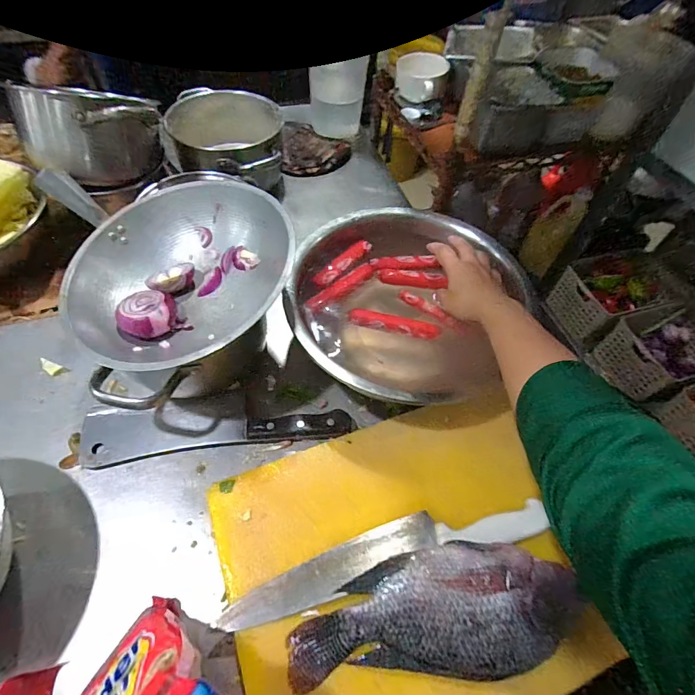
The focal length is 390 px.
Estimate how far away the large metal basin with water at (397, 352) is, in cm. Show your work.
Endpoints: (284, 302), (536, 302)
True size ≈ 34.6 cm
Size in pixels = 536 - 284 = 252 px
Distance = focal length * true size / size in pixels = 390 * 34.6 / 252 = 53.5 cm
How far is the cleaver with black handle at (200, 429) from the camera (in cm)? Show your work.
Endpoints: (79, 443), (343, 410)
True size ≈ 33.8 cm
Size in pixels = sqrt((343 - 79)^2 + (443 - 410)^2) = 266 px
Distance = focal length * true size / size in pixels = 390 * 33.8 / 266 = 49.6 cm
